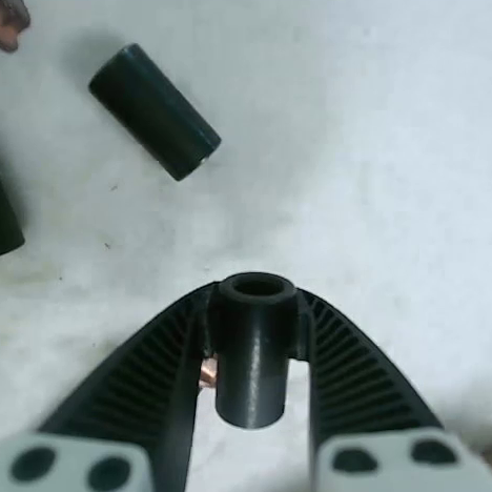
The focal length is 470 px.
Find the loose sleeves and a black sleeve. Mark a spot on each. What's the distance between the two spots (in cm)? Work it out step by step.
Loose sleeves: pixel (155, 110), depth ≈ 13.4 cm
Black sleeve: pixel (255, 361), depth ≈ 11.9 cm
Offset across the image ≈ 7.3 cm
Depth offset = 13.4 - 11.9 = 1.5 cm
Straight-line distance = √(offset across the image² + depth offset²) = √(7.3² + 1.5²) = 7.5 cm
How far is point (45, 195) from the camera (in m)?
0.145
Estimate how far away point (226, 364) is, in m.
0.122
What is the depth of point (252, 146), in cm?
15.0
